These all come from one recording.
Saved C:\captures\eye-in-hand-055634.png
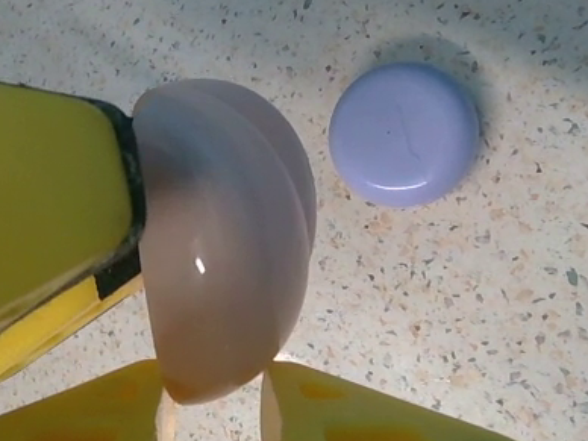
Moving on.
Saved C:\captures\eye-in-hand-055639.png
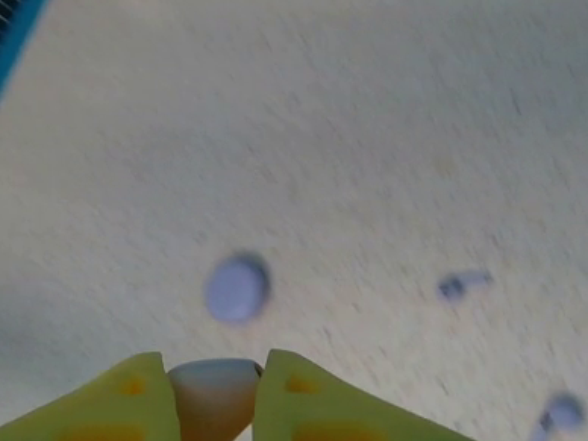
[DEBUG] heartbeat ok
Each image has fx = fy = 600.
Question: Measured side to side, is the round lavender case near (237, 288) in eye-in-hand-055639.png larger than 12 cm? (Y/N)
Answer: N

